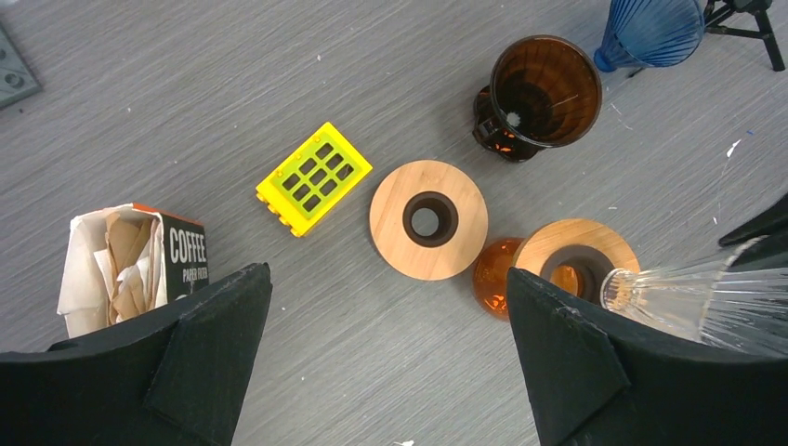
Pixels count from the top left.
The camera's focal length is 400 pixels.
Quick one: lateral offset from the jaws to the coffee filter box at (x=137, y=255)? Round it. Reply in plain English.
The left/right displacement of the coffee filter box at (x=137, y=255) relative to the tool tip is 0.18 metres to the left.
From this vantage point, how far off is the coffee filter box at (x=137, y=255)? Round it. Reply in plain English.
As far as I can tell, the coffee filter box at (x=137, y=255) is 0.28 metres from the camera.
